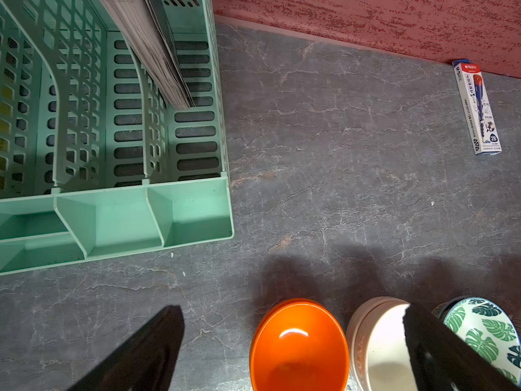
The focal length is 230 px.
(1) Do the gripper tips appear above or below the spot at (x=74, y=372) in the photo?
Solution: above
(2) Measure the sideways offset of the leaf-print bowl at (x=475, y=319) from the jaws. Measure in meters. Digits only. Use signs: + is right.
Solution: 0.271
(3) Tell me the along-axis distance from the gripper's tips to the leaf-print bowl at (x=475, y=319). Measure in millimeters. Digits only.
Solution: 155
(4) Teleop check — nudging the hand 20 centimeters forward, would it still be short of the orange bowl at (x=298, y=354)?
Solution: no
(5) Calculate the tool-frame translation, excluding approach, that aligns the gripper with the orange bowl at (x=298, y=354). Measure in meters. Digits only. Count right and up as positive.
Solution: (0.008, -0.229)
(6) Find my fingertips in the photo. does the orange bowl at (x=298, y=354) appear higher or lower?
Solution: lower
